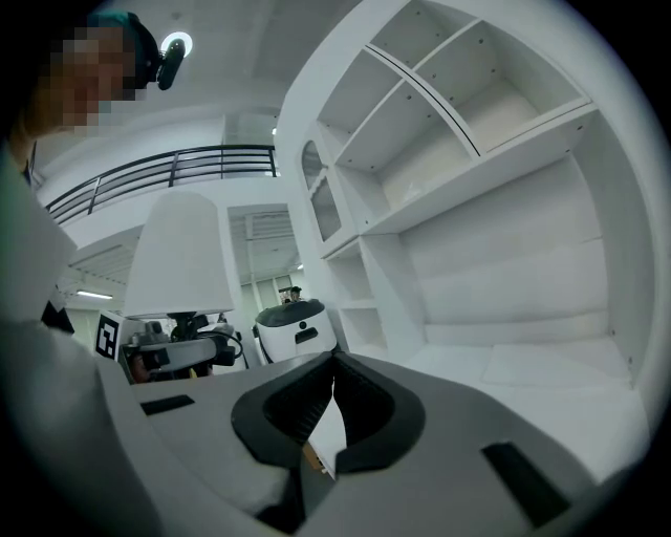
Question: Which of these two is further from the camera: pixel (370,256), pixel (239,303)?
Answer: pixel (239,303)

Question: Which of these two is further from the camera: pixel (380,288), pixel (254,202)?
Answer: pixel (254,202)

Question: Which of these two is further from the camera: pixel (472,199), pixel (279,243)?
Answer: pixel (279,243)

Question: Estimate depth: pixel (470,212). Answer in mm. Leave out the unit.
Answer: 421

